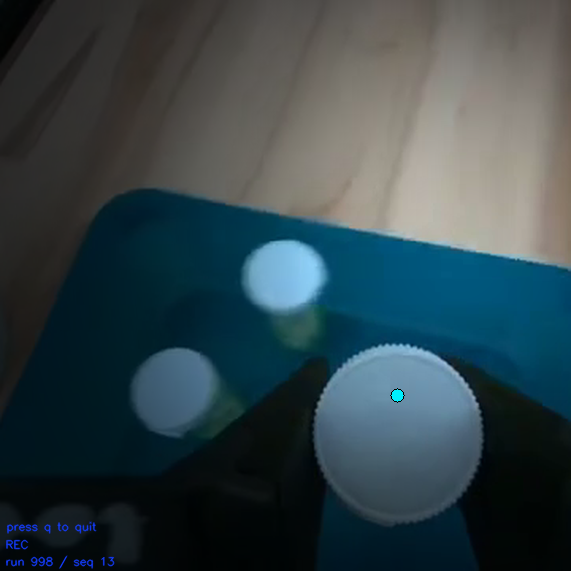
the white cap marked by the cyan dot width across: 0.026 metres
